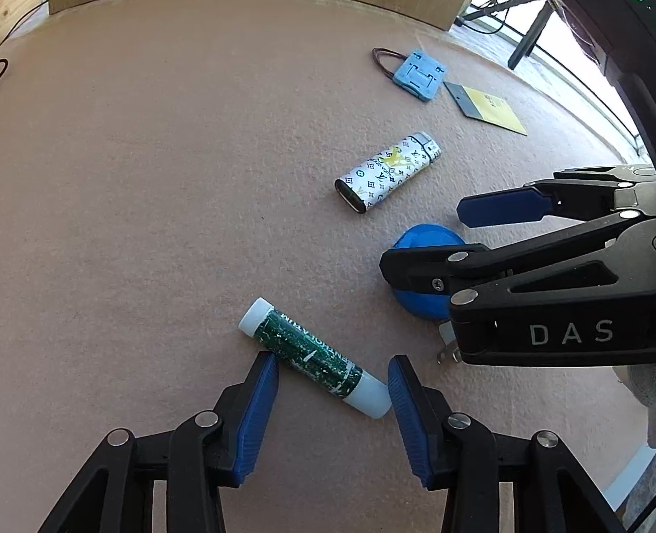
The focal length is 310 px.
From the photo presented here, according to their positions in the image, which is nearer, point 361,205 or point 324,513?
point 324,513

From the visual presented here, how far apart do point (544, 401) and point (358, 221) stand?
0.603 ft

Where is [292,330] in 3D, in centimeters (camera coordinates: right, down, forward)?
(-1.5, 2.7, 12.7)

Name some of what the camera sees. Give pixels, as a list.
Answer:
- window (577, 71)

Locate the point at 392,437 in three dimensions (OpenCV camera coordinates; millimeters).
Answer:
(32, 85, 136)

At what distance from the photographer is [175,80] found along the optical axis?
174 millimetres

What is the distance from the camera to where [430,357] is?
156 millimetres

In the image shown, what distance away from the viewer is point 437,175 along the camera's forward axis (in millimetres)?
202

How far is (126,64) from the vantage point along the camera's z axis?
170 mm

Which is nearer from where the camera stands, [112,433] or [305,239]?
[112,433]

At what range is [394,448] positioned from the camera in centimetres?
13.4

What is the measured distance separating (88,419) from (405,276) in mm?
165

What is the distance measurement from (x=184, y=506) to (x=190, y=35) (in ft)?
1.01

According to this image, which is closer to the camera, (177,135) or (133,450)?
(133,450)

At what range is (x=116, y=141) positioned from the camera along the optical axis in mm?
148

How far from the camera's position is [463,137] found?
229mm

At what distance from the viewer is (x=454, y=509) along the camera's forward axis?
0.05 m

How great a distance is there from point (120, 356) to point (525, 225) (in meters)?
0.28
